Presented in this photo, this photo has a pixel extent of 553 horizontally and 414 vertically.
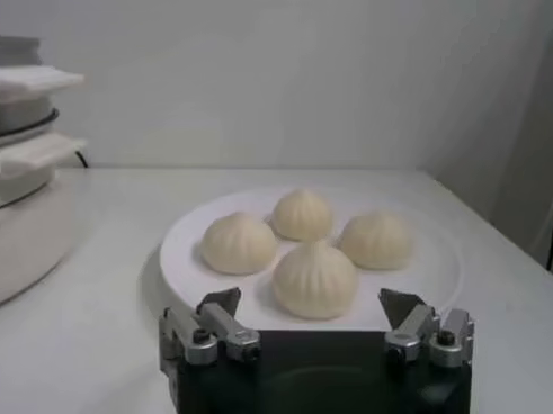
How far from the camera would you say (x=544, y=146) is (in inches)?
29.06

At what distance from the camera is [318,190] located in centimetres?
56.2

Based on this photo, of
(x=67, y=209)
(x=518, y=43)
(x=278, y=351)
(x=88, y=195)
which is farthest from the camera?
(x=518, y=43)

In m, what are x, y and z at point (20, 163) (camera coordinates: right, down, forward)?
(-0.196, -0.033, 0.294)

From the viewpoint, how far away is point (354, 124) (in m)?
0.697

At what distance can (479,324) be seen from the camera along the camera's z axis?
0.307 m

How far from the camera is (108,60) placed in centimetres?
63.7

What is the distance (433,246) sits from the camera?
396mm

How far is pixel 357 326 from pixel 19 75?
32.1 centimetres

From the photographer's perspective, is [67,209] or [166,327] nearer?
[166,327]

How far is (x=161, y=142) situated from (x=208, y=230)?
1.198ft

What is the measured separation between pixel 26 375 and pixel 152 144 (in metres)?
0.487

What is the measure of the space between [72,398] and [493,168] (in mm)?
798

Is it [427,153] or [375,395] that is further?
[427,153]

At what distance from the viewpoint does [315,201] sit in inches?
17.14

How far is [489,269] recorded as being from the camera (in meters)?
0.383

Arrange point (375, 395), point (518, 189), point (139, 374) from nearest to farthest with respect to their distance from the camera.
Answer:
point (375, 395), point (139, 374), point (518, 189)

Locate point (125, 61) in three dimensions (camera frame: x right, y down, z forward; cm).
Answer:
(-25.3, -24.4, 63.9)

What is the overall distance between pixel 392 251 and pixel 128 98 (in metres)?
0.529

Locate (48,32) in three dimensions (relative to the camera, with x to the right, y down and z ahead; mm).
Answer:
(-368, -284, 622)

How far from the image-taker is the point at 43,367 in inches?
10.88

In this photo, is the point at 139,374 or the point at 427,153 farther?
the point at 427,153

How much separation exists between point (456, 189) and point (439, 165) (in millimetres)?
72
